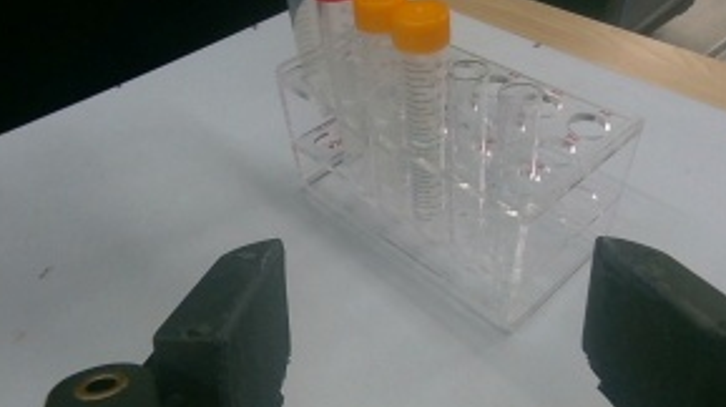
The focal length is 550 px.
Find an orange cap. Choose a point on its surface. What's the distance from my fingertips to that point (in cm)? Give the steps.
Where the fingertips would meet: at (442, 315), depth ≈ 11.2 cm
Orange cap: at (420, 16), depth ≈ 18.9 cm
Forward = object depth - fingertip depth = 18.9 - 11.2 = 7.7 cm
Right of the fingertips ≈ -0.1 cm
Down from the fingertips ≈ -9.9 cm
Distance = √(forward² + right² + down²) = √(7.7² + (-0.1)² + (-9.9)²) = 12.5 cm
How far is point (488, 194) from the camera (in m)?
0.21
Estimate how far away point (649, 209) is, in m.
0.29
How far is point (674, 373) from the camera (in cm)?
7.9
